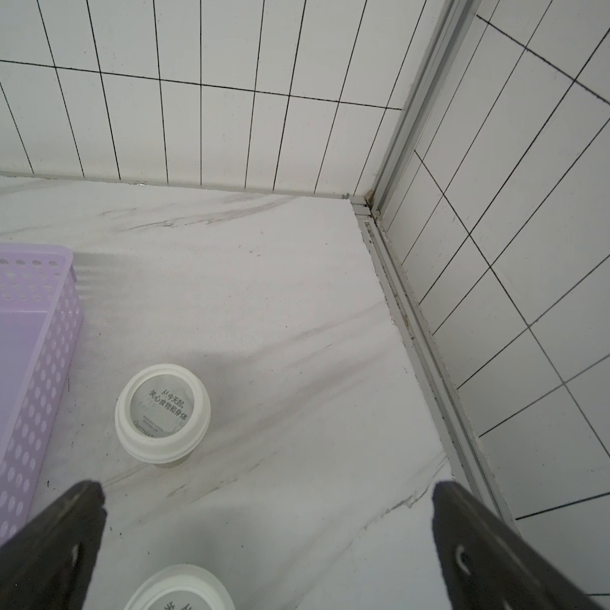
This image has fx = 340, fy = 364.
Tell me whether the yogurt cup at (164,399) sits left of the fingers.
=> yes
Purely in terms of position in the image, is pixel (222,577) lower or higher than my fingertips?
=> lower
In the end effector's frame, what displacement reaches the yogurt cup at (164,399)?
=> 86mm to the left, 100mm down, 153mm forward
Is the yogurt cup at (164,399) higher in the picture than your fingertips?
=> yes
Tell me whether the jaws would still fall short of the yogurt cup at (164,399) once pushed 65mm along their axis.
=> yes
